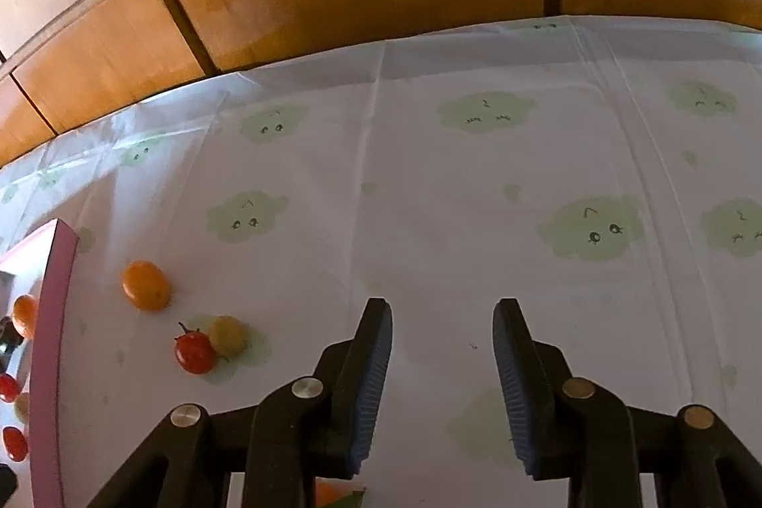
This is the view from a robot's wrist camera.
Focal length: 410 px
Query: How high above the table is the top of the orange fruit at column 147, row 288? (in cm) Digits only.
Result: 2.8
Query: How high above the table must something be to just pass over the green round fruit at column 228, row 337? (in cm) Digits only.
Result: 1.7
